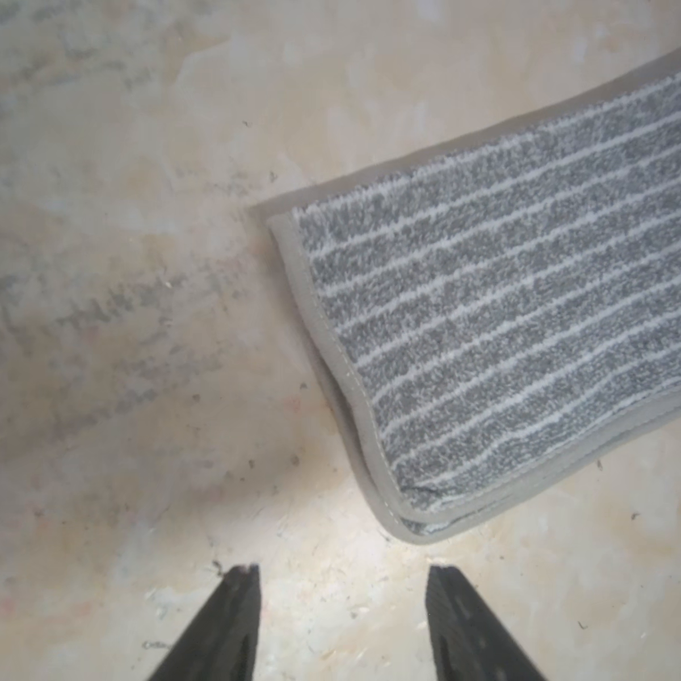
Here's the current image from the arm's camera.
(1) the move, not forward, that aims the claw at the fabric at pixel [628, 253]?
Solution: Right by 0.127 m; up by 0.050 m.
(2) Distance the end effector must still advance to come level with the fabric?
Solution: About 0.097 m.
